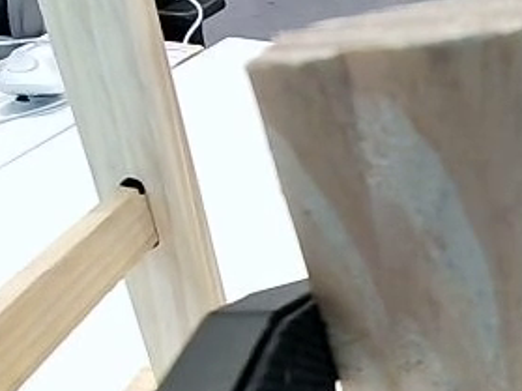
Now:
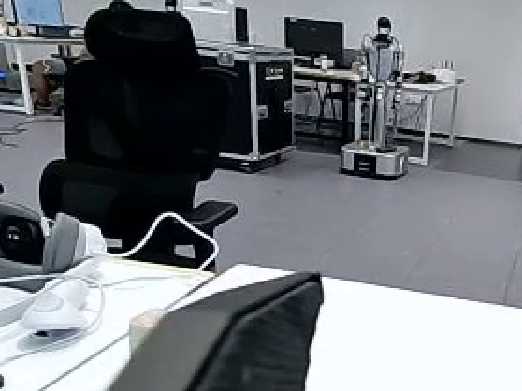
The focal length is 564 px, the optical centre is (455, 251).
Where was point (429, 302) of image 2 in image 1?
hidden
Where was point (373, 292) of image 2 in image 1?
hidden
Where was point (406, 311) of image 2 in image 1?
hidden
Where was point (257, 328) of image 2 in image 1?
on the gripper
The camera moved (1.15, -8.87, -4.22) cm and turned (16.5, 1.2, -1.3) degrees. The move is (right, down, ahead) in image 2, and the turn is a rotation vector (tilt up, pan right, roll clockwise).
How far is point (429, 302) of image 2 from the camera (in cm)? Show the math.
Same point in image 1: hidden, so can't triangulate
Depth by eye ≈ 82.8 cm
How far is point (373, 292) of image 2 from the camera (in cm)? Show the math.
Same point in image 1: hidden, so can't triangulate
Depth by eye ≈ 83.9 cm
